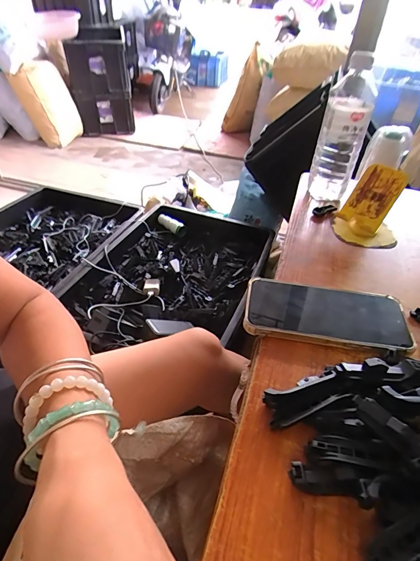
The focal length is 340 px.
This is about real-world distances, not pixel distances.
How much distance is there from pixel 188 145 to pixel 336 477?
259.4cm

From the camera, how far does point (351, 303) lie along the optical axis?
37.7cm

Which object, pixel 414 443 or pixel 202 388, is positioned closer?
pixel 414 443

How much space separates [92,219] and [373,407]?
1.049 meters

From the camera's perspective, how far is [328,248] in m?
0.479

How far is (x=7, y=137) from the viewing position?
7.891 ft

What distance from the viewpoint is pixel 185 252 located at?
3.399ft

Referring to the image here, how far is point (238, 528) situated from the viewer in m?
0.221

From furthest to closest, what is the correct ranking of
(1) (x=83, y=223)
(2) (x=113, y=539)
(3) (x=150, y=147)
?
1. (3) (x=150, y=147)
2. (1) (x=83, y=223)
3. (2) (x=113, y=539)

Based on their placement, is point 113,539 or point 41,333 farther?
point 41,333

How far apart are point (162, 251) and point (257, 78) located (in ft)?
6.573

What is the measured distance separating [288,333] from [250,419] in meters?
0.098

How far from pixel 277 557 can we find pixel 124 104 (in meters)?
2.830

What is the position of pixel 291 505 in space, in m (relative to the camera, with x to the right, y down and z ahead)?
(0.056, 0.155, 0.234)

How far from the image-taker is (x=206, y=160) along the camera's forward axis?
7.694 feet

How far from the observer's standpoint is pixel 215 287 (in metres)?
0.913

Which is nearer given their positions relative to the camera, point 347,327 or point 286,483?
point 286,483

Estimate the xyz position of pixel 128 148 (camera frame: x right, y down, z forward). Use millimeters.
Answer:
(-580, -943, 2427)

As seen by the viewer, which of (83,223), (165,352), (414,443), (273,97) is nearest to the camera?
(414,443)

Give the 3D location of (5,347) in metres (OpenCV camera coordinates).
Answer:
(-0.172, 0.056, 0.286)

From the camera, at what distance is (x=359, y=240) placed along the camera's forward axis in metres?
0.500

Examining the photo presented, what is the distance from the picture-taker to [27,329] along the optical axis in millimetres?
263

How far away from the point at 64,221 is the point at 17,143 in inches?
67.44
